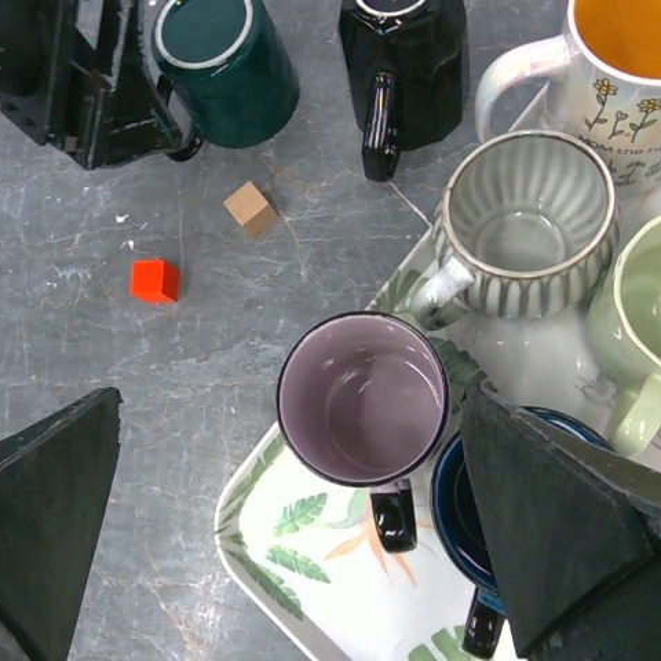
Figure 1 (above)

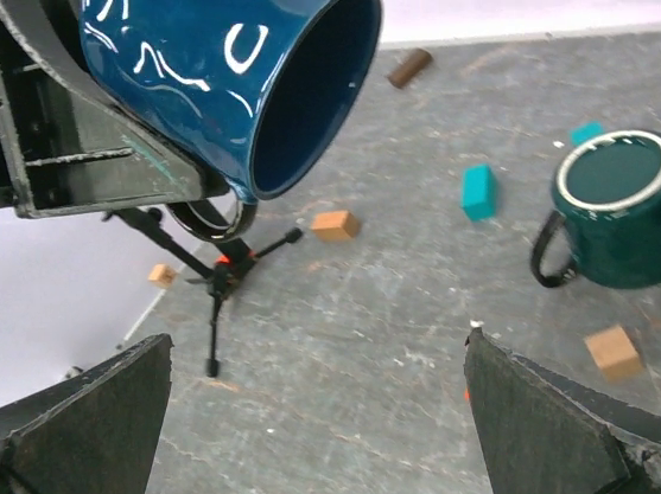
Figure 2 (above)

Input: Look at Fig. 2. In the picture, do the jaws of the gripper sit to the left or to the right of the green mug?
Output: Left.
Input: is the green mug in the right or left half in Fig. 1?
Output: Left.
